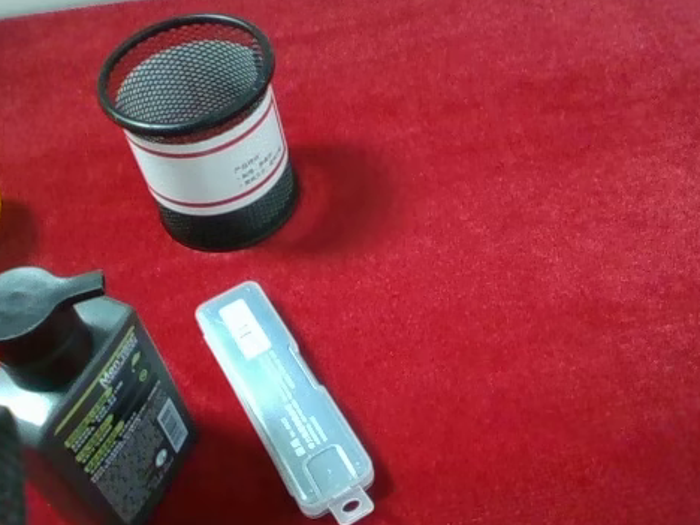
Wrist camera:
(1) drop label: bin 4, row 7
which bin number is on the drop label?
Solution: The drop label says bin 4.
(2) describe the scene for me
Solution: A black wire-mesh holder with a paper band, a dark pump-style bottle and a translucent plastic box sit on a red cloth surface. They're all toward the left, and the right side is empty cloth.
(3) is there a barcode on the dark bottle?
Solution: Yes, there's a barcode on its label.
(4) Which of the surface at <670, 138> and the case seen at <283, 397> is at the front, depth-wise?
Solution: case seen at <283, 397>
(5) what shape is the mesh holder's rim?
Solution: The rim is round.
